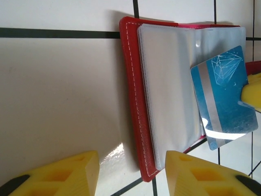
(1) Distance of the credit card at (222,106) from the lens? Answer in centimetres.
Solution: 14.6 cm
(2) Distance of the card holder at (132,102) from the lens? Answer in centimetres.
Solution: 9.8 cm
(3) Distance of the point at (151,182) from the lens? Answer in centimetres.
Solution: 12.4 cm
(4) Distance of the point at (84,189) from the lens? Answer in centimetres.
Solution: 6.9 cm
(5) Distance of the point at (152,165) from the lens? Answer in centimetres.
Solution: 10.9 cm
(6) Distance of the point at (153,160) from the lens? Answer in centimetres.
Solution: 11.0 cm
